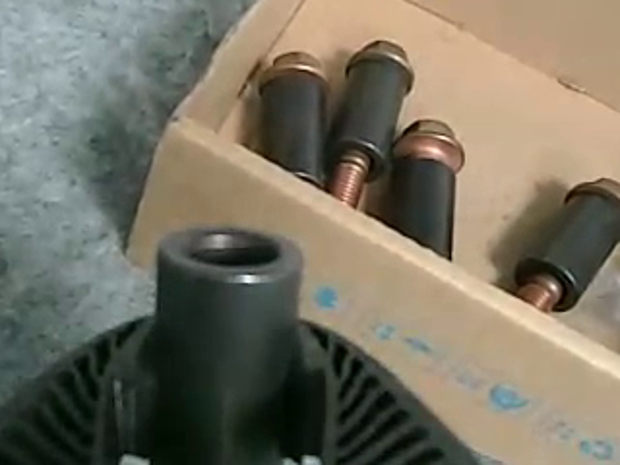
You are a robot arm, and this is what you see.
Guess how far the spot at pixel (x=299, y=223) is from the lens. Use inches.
6.9 inches

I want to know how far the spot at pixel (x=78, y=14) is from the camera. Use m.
0.247 metres

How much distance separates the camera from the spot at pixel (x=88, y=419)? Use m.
0.101 metres

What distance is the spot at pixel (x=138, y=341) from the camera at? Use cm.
11.7 centimetres

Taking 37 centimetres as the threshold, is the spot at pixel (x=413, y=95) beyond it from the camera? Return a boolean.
false

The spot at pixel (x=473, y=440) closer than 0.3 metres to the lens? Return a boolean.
true

